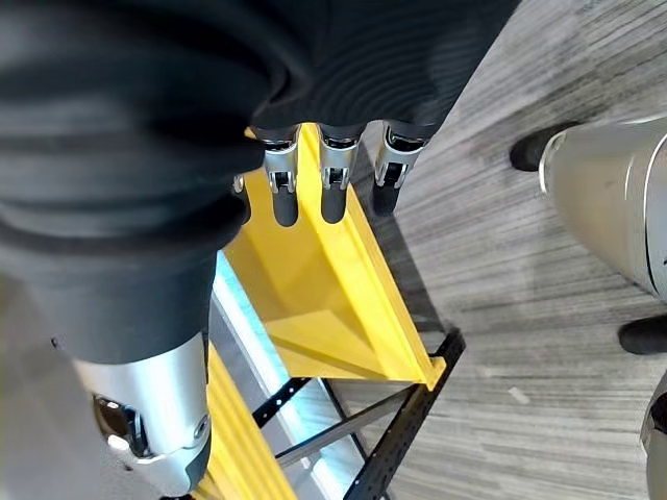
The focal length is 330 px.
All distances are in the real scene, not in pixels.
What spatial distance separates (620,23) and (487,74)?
162 millimetres

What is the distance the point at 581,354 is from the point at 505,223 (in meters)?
0.273

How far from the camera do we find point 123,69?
0.131 ft

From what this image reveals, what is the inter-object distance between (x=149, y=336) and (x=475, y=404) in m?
0.882

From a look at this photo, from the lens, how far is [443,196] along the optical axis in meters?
0.625

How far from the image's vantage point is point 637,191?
6.21 inches

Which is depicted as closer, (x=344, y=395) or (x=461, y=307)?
(x=461, y=307)

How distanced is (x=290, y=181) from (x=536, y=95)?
513 mm

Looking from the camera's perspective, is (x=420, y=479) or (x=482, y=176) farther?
(x=420, y=479)

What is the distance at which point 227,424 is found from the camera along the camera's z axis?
342mm

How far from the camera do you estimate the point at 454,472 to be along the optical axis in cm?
93.5

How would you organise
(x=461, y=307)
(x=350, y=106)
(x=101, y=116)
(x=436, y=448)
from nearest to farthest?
1. (x=101, y=116)
2. (x=350, y=106)
3. (x=461, y=307)
4. (x=436, y=448)

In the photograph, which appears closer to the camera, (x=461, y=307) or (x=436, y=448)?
(x=461, y=307)

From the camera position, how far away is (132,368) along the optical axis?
6.7cm

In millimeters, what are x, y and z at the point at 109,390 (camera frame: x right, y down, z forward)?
(-43, 26, 69)

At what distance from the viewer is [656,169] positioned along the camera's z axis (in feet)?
0.488

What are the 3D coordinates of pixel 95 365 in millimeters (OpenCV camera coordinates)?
(-44, 19, 66)

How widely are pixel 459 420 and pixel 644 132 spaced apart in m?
0.832

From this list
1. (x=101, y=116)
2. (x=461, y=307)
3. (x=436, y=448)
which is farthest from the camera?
(x=436, y=448)

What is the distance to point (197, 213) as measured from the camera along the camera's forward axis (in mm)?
58

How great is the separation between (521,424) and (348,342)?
43.0cm

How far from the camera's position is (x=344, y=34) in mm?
61

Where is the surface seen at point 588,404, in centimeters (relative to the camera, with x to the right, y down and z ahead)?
(51.1, 26.0, 62.1)
